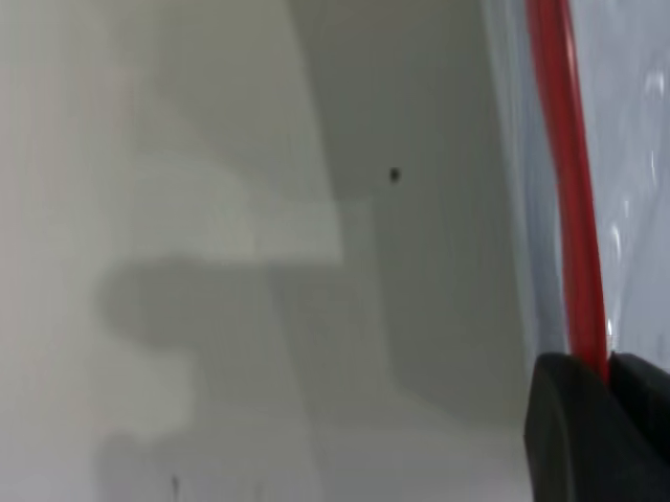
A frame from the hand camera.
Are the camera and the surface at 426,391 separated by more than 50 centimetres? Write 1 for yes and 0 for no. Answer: 0
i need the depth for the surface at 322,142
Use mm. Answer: about 244 millimetres
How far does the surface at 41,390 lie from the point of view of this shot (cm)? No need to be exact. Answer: about 22 centimetres
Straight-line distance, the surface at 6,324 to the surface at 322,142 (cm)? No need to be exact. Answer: about 13 centimetres
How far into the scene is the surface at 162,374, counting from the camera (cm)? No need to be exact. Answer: about 23 centimetres
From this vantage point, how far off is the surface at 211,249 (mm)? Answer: about 236 millimetres
